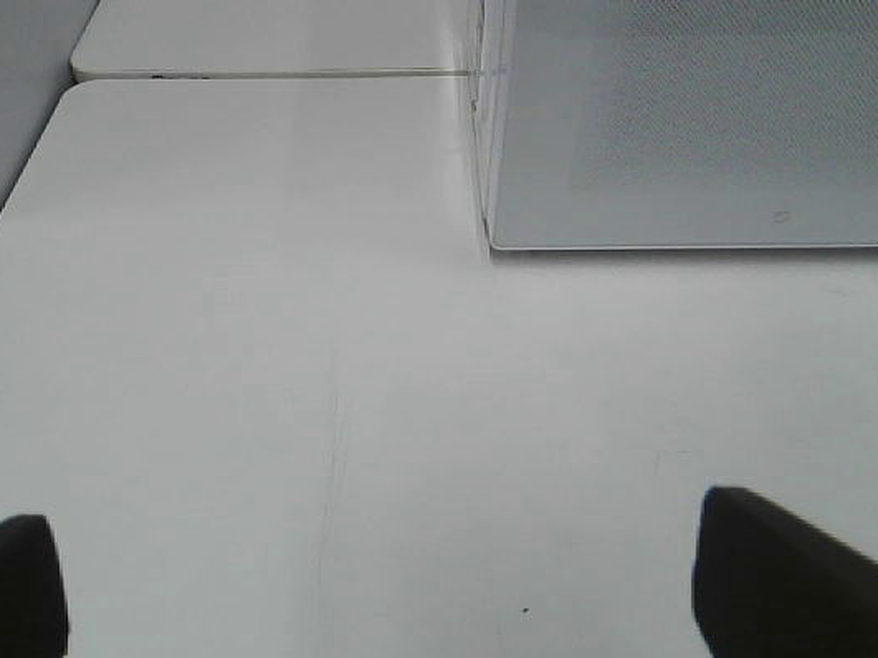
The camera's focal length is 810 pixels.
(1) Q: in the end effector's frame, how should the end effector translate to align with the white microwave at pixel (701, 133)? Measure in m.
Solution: 0.187 to the right, then 0.027 up
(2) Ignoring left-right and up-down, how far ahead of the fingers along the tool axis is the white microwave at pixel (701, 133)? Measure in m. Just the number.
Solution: 0.380
